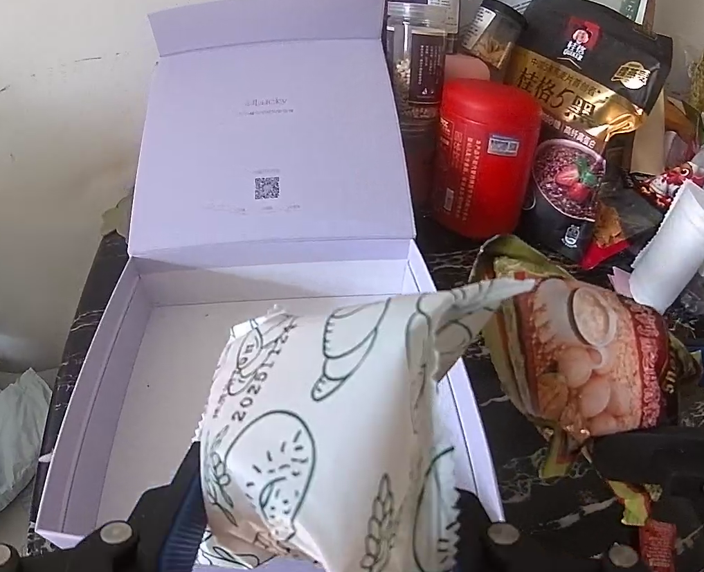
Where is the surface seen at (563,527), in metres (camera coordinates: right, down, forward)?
(0.134, 0.141, 0.206)

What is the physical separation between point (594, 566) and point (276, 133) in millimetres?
348

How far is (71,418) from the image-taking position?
190 mm

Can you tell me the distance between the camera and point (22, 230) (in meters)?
0.50

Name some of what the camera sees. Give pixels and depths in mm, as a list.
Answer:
- gold packet (588, 364): 99 mm
- open white box (96, 433): 214 mm

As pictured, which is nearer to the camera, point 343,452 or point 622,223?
point 343,452

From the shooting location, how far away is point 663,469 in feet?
0.27

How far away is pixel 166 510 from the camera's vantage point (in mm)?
74

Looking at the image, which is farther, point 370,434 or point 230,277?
point 230,277

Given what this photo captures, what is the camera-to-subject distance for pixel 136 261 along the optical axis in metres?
0.30

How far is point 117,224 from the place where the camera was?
44.5cm

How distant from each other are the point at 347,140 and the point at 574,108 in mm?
240

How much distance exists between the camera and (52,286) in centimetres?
57.5

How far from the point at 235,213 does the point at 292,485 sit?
0.905ft

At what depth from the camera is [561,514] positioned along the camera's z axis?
0.21 metres

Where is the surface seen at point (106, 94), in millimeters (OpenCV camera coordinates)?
(-301, -255, 437)

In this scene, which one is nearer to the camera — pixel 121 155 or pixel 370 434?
pixel 370 434

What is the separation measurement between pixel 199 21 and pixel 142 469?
39.1 centimetres
